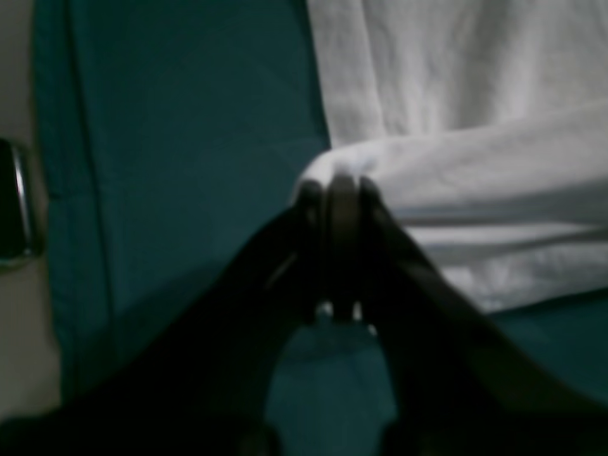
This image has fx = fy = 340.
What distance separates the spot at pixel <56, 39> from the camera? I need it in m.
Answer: 0.216
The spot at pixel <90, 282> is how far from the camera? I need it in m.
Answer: 0.202
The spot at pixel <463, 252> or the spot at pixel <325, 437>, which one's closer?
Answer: spot at pixel <463, 252>
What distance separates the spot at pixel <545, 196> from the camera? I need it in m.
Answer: 0.135
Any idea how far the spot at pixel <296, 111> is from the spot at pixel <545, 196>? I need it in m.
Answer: 0.124
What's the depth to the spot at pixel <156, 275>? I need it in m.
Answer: 0.195
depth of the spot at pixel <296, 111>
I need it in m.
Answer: 0.182
